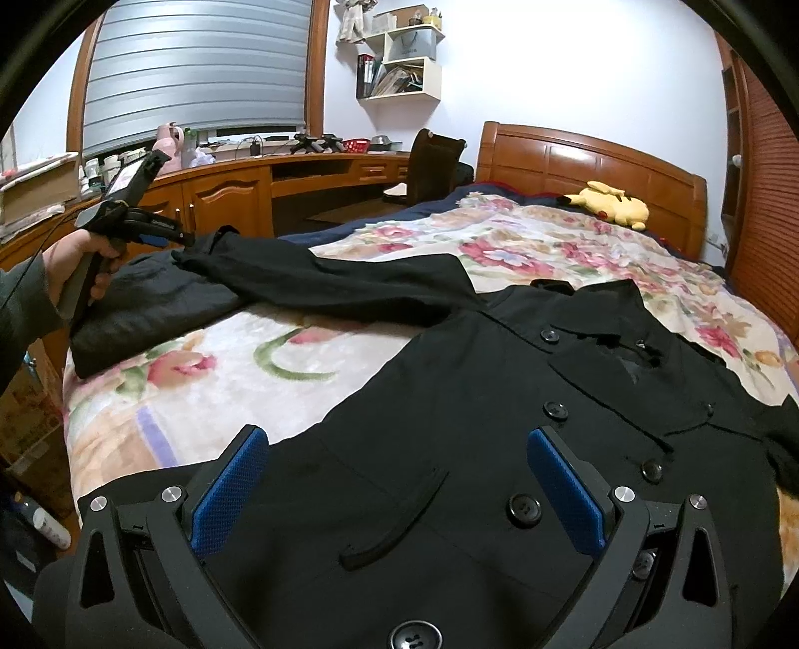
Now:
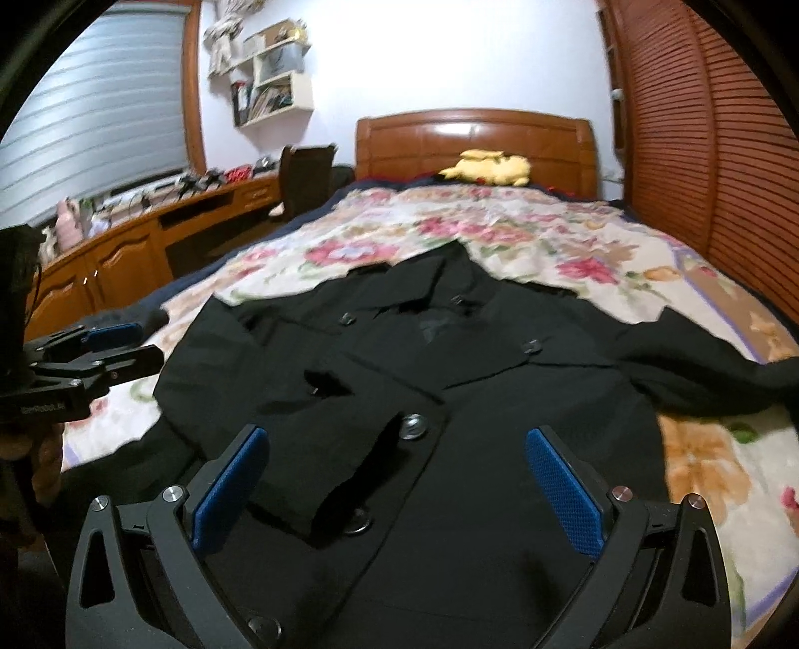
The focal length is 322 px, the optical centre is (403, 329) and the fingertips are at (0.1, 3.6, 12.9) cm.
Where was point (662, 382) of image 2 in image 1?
[783, 459]
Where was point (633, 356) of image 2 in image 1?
[772, 434]
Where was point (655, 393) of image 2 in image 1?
[779, 468]
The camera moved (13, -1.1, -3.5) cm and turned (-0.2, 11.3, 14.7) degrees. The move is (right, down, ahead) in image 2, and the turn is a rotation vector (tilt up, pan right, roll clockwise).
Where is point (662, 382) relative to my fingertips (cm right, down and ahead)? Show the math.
In image 1: (783, 459)
Lens distortion: too large to triangulate
Depth by eye ≈ 19.0 cm
Right of the camera ≈ 20.5 cm
Down from the camera ≈ 4.2 cm
Offset = (right, down, depth) - fingertips = (20.5, 4.2, 19.0) - (0.1, 3.6, 12.9) = (20.4, 0.6, 6.1) cm
Between the fingers? no
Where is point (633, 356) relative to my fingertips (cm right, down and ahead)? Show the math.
In image 1: (772, 434)
Lens distortion: too large to triangulate
Depth by eye ≈ 21.8 cm
Right of the camera ≈ 19.3 cm
Down from the camera ≈ 2.3 cm
Offset = (right, down, depth) - fingertips = (19.3, 2.3, 21.8) - (0.1, 3.6, 12.9) = (19.2, -1.3, 8.9) cm
Between the fingers? no
